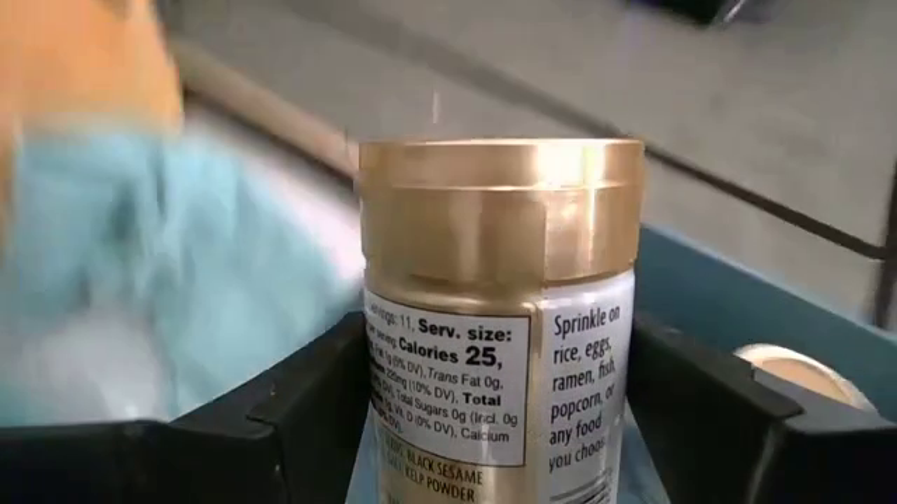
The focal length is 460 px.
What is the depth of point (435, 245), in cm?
7.8
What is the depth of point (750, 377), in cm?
7.2
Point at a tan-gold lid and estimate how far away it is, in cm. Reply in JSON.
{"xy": [501, 209], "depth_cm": 7.5}
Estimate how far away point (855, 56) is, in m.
2.162
